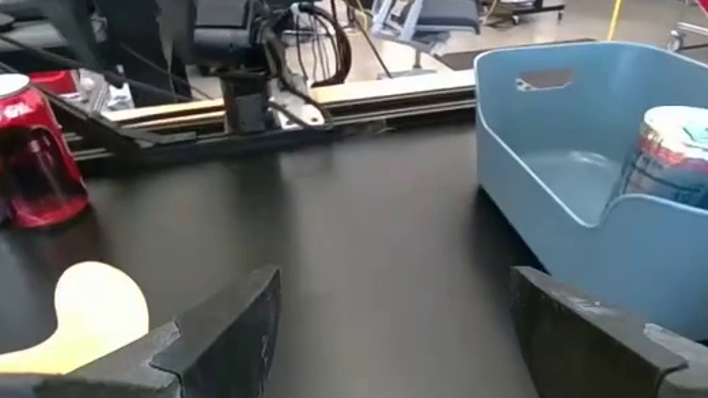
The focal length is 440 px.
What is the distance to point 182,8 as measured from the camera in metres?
0.35

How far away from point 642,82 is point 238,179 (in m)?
0.41

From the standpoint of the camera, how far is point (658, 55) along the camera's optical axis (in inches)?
15.92

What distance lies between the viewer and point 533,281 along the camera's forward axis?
9.4cm

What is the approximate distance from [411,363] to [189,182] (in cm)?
30.3

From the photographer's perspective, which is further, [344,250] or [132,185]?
[132,185]

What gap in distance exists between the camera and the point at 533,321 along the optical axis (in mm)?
93

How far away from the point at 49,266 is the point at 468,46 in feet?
11.98

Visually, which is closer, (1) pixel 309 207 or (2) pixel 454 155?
(1) pixel 309 207

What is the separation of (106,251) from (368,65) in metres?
2.57

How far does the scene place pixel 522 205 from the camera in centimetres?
35.0

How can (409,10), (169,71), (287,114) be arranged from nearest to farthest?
(287,114)
(169,71)
(409,10)

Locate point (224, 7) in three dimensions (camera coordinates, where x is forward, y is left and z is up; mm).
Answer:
(435, 126, 187)

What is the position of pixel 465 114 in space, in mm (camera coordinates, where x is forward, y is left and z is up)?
(590, -148, 111)

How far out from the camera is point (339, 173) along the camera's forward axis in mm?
476

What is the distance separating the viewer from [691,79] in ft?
1.25

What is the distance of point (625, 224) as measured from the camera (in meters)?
0.24

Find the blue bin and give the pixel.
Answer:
[617, 194]
